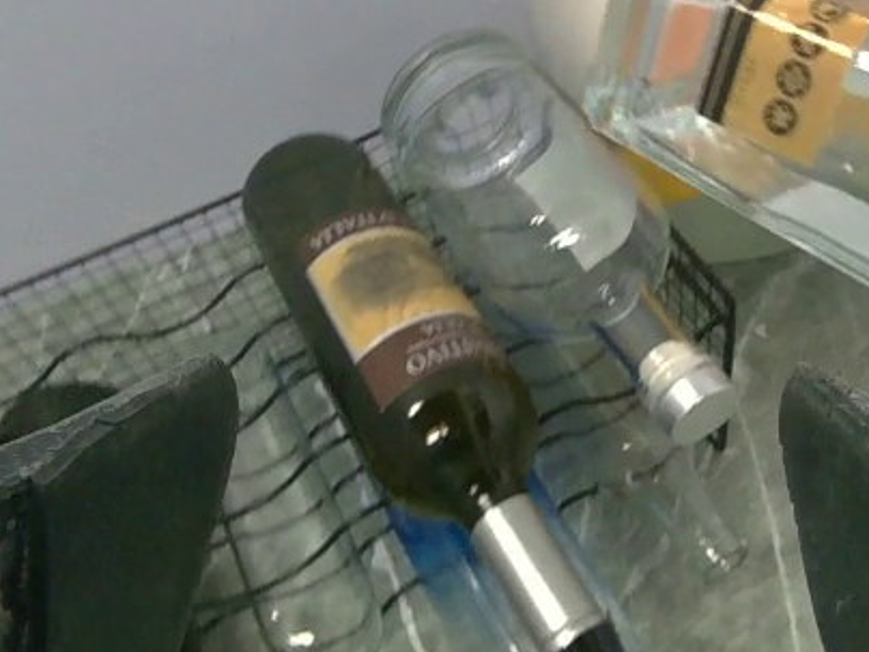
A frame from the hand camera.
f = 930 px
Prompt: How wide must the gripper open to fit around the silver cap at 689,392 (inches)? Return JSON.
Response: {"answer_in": 1.2}

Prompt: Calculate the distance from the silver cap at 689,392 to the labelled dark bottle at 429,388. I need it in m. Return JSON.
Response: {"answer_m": 0.103}

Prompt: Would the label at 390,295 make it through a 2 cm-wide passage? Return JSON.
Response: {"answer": false}

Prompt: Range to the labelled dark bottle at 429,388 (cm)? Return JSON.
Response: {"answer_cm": 36.9}

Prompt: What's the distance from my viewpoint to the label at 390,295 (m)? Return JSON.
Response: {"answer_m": 0.395}

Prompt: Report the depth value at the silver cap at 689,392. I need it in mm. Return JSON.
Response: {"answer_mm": 363}

